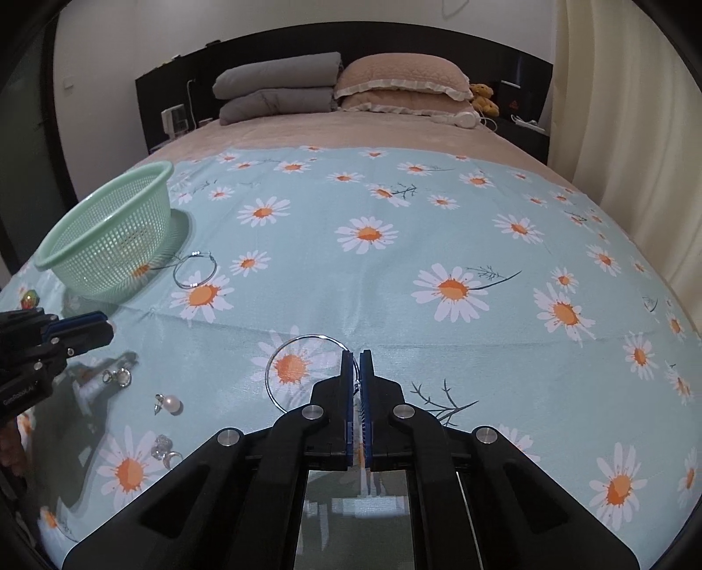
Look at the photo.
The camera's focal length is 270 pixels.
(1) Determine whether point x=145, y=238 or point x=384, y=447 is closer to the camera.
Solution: point x=384, y=447
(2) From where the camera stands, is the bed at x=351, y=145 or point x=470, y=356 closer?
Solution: point x=470, y=356
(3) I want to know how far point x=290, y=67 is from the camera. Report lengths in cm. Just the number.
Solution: 91.4
